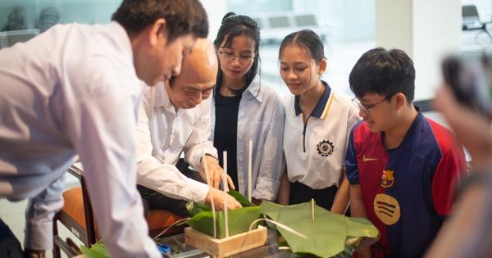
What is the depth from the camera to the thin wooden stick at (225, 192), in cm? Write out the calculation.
Opposite edges: (224, 150), (227, 237)
True size across the view ≈ 28.1 cm
Apparent size = √((227 - 224)² + (237 - 150)²) = 87 px
Focal length ≈ 490 px
Distance = focal length × true size / apparent size = 490 × 28.1 / 87 = 158.3 cm
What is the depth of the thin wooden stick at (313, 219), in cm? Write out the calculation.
Opposite edges: (312, 198), (315, 239)
True size across the view ≈ 13.3 cm
Apparent size = √((315 - 312)² + (239 - 198)²) = 41 px
Distance = focal length × true size / apparent size = 490 × 13.3 / 41 = 159.0 cm
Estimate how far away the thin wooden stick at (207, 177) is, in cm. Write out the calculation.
Opposite edges: (199, 129), (216, 238)
True size across the view ≈ 36.5 cm
Apparent size = √((216 - 199)² + (238 - 129)²) = 110 px
Distance = focal length × true size / apparent size = 490 × 36.5 / 110 = 162.6 cm
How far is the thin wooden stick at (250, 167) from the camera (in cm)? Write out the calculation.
Opposite edges: (250, 140), (250, 201)
True size across the view ≈ 21.8 cm
Apparent size = 201 - 140 = 61 px
Distance = focal length × true size / apparent size = 490 × 21.8 / 61 = 175.1 cm
